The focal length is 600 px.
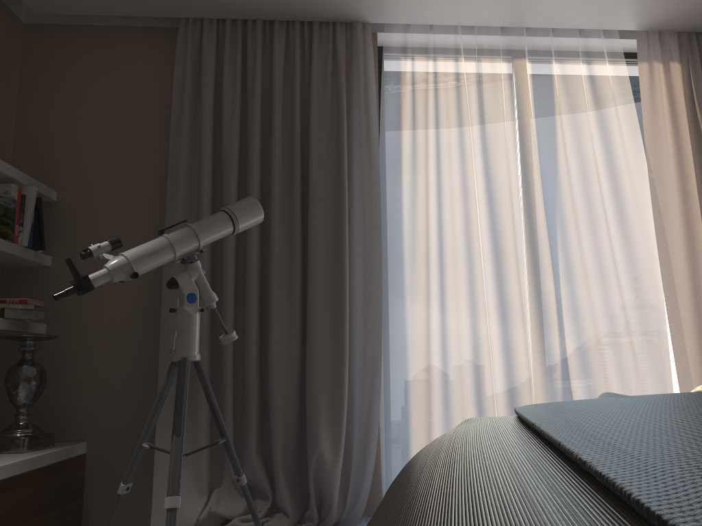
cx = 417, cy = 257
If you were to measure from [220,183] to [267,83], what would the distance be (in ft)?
1.91

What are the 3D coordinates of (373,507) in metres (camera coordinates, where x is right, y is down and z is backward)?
(-0.21, 1.19, -2.87)

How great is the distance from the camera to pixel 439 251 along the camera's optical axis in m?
3.09

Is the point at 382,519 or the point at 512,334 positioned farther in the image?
the point at 512,334

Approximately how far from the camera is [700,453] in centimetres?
46

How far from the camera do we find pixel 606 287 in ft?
10.2

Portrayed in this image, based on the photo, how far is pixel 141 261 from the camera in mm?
2115

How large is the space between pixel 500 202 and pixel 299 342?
122cm

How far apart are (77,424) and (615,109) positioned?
10.3 feet

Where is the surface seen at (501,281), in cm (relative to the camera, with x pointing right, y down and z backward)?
(43, 12, -305)

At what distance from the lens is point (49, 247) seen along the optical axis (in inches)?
116

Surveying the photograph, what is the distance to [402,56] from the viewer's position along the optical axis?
3.22 m

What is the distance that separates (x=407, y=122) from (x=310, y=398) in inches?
59.0

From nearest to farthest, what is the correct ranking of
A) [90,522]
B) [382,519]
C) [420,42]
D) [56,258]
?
[382,519], [90,522], [56,258], [420,42]

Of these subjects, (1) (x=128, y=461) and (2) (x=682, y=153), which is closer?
(1) (x=128, y=461)

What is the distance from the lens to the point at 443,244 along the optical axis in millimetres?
3055

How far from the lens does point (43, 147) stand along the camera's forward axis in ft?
9.93

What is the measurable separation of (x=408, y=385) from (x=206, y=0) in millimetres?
2142

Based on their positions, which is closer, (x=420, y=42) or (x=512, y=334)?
(x=512, y=334)

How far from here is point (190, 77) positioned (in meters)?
3.06

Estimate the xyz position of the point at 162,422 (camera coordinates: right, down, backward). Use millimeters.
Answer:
(-1144, 744, -2702)

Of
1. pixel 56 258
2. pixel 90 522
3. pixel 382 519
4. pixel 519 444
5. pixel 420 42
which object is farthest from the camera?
pixel 420 42

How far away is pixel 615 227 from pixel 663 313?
507 mm
